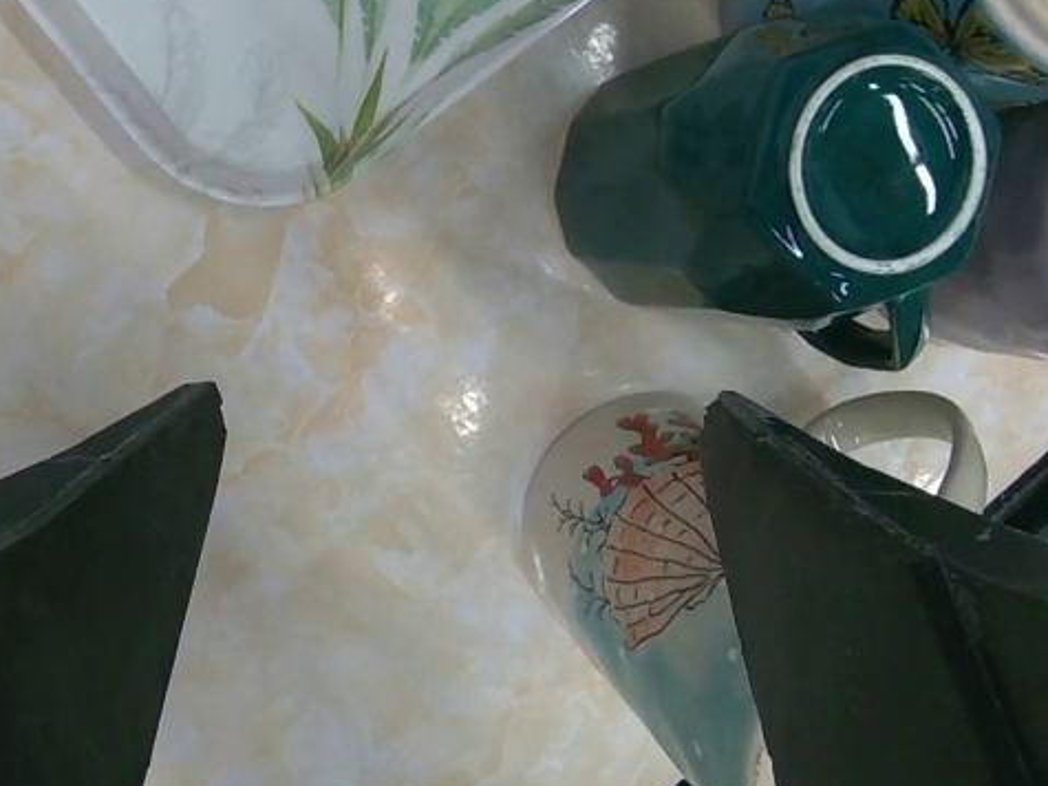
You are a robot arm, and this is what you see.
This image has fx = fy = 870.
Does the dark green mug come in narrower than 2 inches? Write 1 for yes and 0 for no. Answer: 0
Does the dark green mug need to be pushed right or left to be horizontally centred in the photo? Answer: Left
